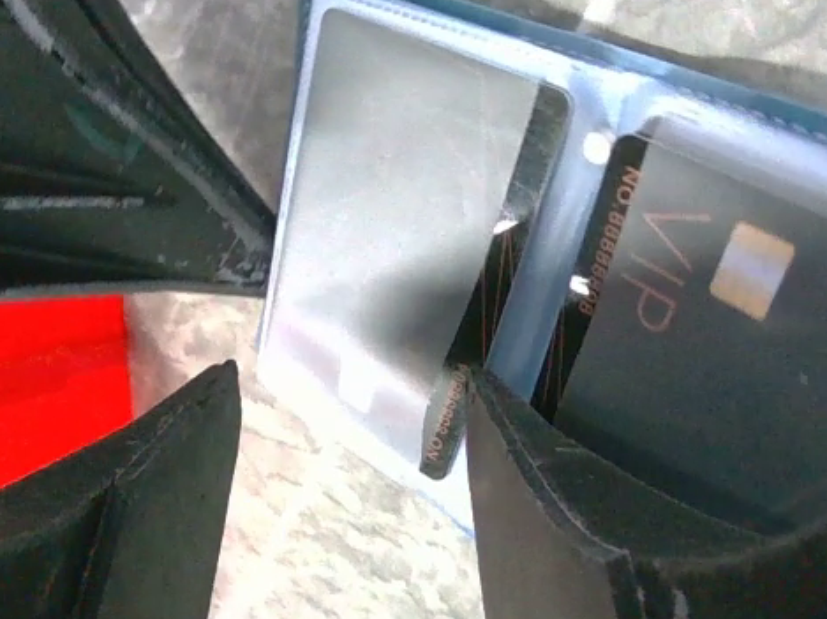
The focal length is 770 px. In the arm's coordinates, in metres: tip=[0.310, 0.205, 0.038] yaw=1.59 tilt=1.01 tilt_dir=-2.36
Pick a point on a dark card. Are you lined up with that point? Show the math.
Dark card: pixel (480, 327)
Spot straight below the gripper: (394, 369)
Offset right in the picture ≈ 0.021 m
Offset up in the picture ≈ 0.013 m
Picture right, in the arm's axes = (cos(yaw), sin(yaw)) = (cos(1.59), sin(1.59)) = (-0.019, 1.000)
Picture up, in the arm's axes = (-sin(yaw), cos(yaw)) = (-1.000, -0.019)
Move = offset right × picture right + offset up × picture up = 0.021 × (-0.019, 1.000) + 0.013 × (-1.000, -0.019) = (-0.013, 0.021) m
Target = tip + move = (0.310, 0.205) + (-0.013, 0.021) = (0.297, 0.226) m
Length of the move = √((-0.013)² + 0.021²) = 0.025 m
Lined up (within 0.02 m)? 0.025 ≥ 0.02, so no
